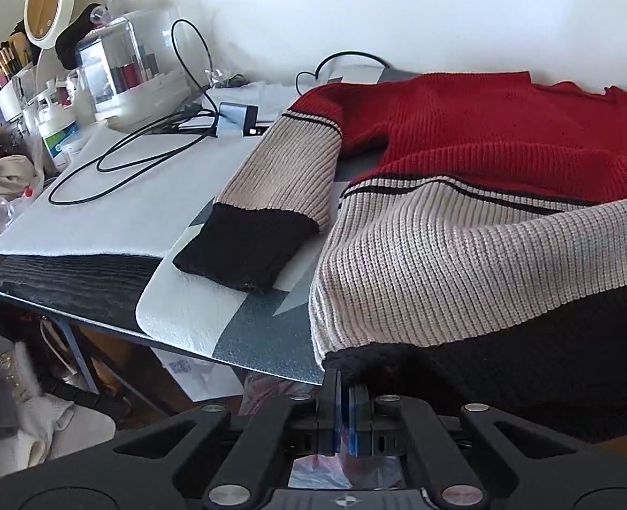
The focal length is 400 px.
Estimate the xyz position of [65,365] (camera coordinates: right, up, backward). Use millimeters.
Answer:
(-716, -300, -932)

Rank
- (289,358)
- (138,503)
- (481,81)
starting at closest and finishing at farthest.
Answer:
(138,503), (289,358), (481,81)

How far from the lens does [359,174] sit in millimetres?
401

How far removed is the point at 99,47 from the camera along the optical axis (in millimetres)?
582

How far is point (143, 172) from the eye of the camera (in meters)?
0.458

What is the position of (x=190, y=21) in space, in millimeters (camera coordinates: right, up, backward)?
(-261, 482, -683)

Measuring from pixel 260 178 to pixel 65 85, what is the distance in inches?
26.75

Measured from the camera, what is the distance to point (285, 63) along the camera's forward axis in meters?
0.695

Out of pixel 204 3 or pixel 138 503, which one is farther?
pixel 204 3

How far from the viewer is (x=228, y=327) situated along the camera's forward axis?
0.866ft

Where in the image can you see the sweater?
[530,253]

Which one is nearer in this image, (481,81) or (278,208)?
(278,208)

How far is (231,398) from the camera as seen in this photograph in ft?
3.233

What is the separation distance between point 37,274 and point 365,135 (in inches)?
17.11

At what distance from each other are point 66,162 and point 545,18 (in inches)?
35.06

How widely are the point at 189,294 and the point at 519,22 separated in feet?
2.064

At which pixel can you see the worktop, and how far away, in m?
(76, 296), 0.361 m

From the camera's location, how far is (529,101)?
450mm

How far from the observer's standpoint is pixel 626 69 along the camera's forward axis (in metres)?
0.459
